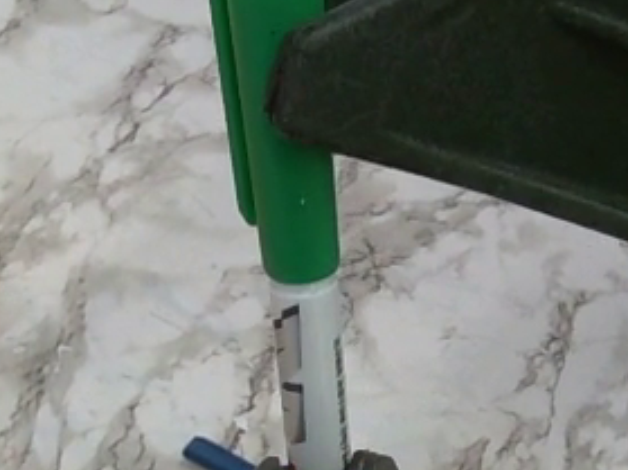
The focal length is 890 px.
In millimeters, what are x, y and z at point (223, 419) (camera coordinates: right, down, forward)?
(-43, 89, 419)

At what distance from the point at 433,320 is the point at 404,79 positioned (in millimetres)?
398

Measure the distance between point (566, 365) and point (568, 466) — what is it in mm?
68

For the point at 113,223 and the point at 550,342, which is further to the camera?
the point at 550,342

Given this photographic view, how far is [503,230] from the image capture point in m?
0.563

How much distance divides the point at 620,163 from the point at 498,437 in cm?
36.1

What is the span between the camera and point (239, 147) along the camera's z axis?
0.119 metres

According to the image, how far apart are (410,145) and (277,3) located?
0.023 m

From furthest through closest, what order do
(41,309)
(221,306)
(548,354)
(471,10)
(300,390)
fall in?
(548,354)
(221,306)
(41,309)
(300,390)
(471,10)

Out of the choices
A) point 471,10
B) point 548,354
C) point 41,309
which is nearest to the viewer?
point 471,10

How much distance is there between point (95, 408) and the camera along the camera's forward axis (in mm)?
405

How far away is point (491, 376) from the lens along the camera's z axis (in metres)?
0.483

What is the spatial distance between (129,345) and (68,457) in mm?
67

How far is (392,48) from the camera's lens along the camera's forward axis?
0.354 ft

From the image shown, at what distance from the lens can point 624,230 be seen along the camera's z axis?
0.118 metres

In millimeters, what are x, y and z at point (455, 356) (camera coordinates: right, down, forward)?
(79, 68, 485)

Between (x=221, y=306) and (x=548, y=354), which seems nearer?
(x=221, y=306)

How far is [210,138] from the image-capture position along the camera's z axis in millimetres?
542

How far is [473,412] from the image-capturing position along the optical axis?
18.21 inches

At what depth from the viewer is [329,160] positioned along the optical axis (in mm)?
118

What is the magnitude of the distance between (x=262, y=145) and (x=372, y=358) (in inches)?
14.33

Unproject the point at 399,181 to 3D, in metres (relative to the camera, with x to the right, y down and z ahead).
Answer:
(0.054, -0.033, 0.565)
